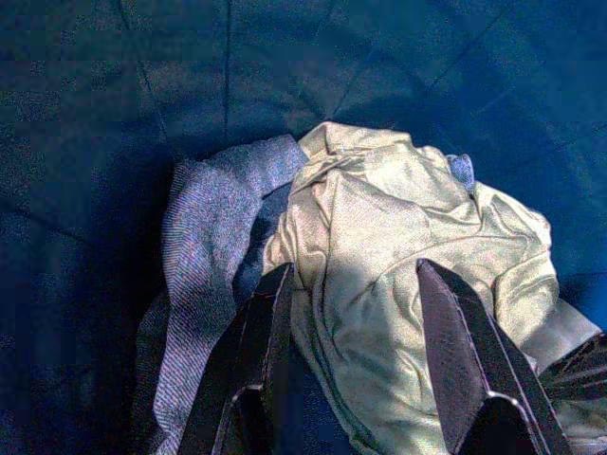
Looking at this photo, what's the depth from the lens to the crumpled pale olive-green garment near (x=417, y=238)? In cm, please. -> About 21.6 centimetres from the camera.
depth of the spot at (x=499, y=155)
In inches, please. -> Depth: 10.6 inches.
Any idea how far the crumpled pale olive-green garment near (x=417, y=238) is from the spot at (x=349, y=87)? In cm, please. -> It's about 9.4 centimetres.
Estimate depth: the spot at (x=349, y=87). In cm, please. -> The camera is 22.0 centimetres from the spot at (x=349, y=87).
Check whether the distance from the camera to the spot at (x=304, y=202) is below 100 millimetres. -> Nope.
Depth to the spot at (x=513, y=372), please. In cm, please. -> About 7.2 centimetres from the camera.
